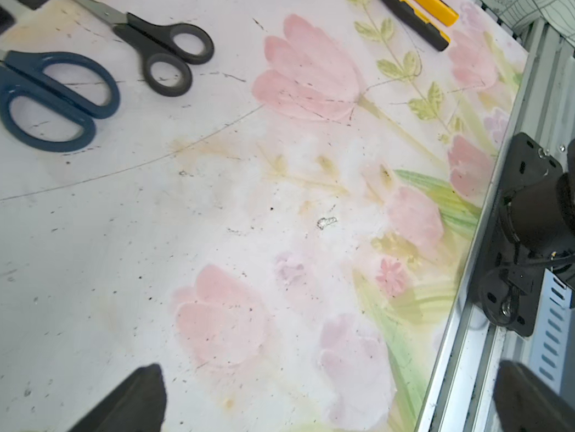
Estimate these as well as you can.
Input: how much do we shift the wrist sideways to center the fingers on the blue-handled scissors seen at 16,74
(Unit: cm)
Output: I'd say 20.0 centimeters to the left.
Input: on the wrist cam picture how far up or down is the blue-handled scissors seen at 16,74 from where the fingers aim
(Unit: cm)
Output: Shift 3.7 centimeters up to line up.
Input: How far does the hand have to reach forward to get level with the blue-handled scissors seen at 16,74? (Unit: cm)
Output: Something like 17.5 centimeters.
